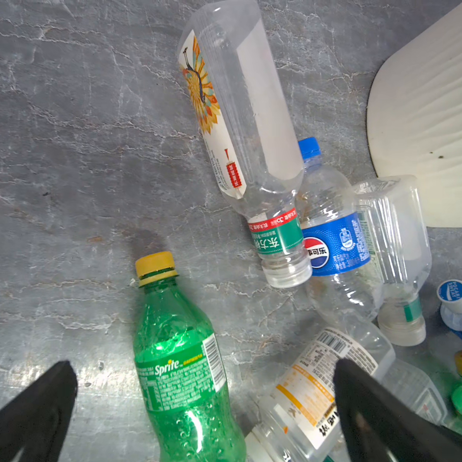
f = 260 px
(1) Does moving the green bottle @ (177,352) leftward, as the camera sees it, eat into the gap between it and the blue-labelled bottle @ (345,286)?
Solution: no
(2) In image coordinates where x increases rightward, what sign, negative or positive, does the horizontal displacement from the blue-labelled bottle @ (345,286) to the green bottle @ (177,352) have?
Solution: negative
